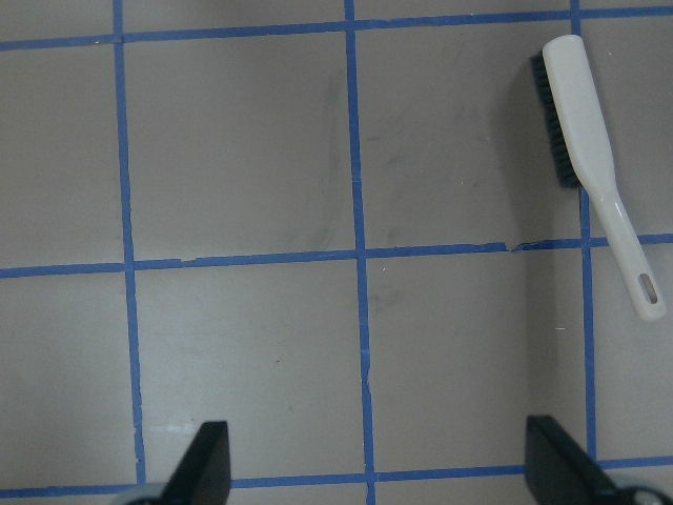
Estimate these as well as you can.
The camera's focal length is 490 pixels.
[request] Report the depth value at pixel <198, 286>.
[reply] About 516 mm from the camera.
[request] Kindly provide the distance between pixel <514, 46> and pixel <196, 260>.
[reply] I get 403 mm.
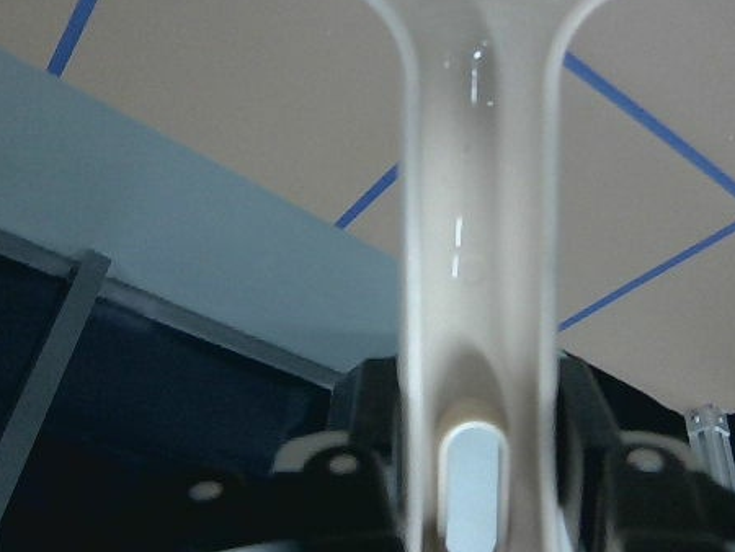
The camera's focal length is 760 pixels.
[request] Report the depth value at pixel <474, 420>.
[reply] About 142 mm from the camera.
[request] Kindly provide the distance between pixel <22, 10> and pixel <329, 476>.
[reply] I get 461 mm.
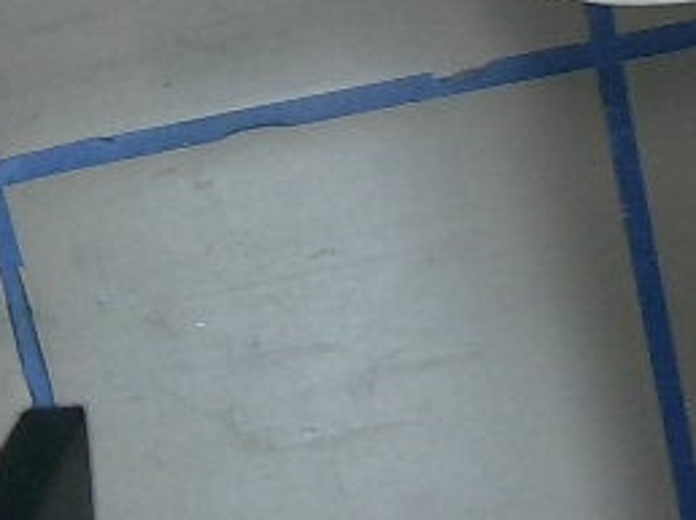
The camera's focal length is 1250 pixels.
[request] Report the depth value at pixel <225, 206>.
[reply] About 472 mm from the camera.
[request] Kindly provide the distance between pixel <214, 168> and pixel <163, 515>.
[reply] I get 136 mm.
